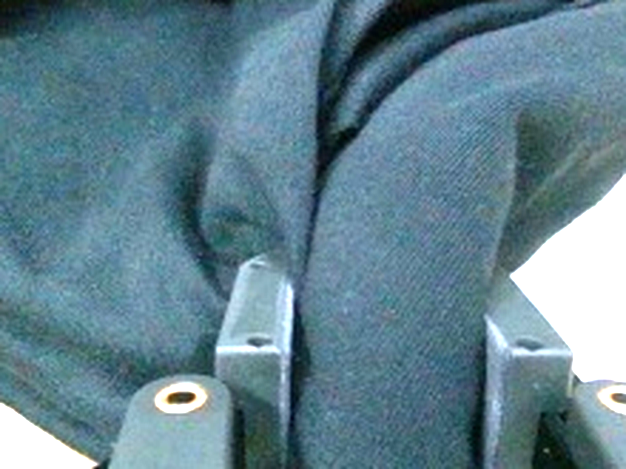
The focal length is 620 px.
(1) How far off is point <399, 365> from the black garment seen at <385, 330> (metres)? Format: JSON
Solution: {"answer_m": 0.005}
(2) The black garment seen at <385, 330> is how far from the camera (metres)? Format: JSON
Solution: {"answer_m": 0.077}
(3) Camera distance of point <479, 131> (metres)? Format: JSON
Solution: {"answer_m": 0.080}
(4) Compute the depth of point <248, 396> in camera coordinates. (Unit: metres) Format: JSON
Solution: {"answer_m": 0.073}
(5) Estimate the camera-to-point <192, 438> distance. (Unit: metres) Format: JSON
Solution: {"answer_m": 0.062}
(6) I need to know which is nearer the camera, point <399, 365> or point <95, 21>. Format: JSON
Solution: {"answer": "point <399, 365>"}
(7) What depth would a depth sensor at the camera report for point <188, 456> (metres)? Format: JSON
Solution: {"answer_m": 0.059}
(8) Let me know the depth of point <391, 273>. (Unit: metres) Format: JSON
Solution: {"answer_m": 0.078}
